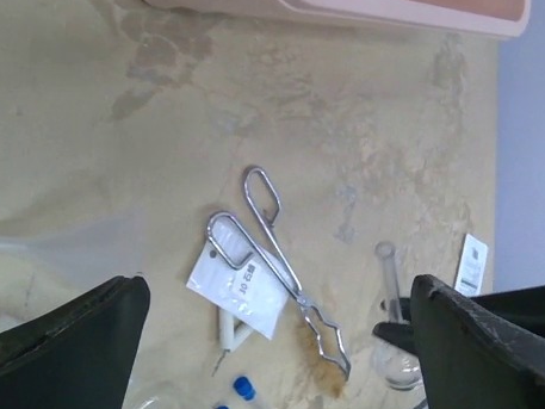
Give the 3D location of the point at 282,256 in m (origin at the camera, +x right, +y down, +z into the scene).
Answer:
(0.009, 0.043, 0.420)

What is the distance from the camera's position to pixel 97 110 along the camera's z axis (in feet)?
1.016

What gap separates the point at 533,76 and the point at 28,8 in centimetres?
63.4

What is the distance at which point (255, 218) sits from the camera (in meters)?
0.404

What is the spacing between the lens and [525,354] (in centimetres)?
8.5

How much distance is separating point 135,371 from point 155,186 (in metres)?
0.123

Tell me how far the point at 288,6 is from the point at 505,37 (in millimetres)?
232

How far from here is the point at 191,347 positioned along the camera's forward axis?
374 mm

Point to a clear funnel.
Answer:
[45, 245]

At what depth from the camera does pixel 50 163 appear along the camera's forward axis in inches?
11.61

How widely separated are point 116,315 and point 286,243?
0.310 metres

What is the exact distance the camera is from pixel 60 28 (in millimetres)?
291

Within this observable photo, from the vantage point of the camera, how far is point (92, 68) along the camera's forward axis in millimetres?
305

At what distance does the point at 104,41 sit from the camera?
12.16 inches

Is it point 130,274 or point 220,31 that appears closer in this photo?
point 130,274

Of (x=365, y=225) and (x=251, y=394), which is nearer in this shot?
(x=251, y=394)

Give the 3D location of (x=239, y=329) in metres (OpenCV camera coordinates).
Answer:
(-0.025, 0.097, 0.401)

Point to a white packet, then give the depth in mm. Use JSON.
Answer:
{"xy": [240, 285], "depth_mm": 386}

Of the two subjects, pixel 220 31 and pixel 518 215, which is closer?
pixel 220 31
